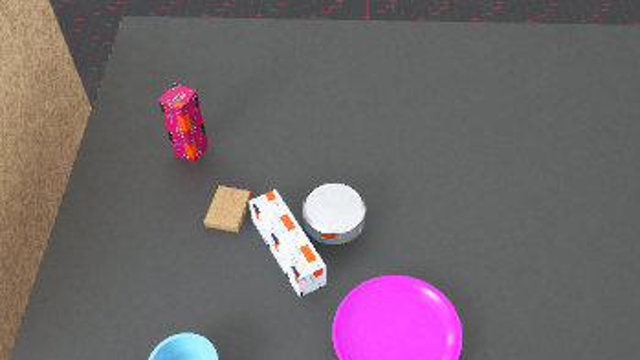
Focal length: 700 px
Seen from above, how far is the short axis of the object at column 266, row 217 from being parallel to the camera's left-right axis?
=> 27 degrees.
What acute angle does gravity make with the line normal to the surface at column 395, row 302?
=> 1 degree.
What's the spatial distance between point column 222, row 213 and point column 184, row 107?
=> 0.15 m.
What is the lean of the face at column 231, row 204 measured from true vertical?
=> 89 degrees.
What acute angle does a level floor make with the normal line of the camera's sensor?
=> 51 degrees.
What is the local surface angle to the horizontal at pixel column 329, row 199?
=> 0 degrees.
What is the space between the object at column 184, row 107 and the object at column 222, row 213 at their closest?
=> 0.07 m.
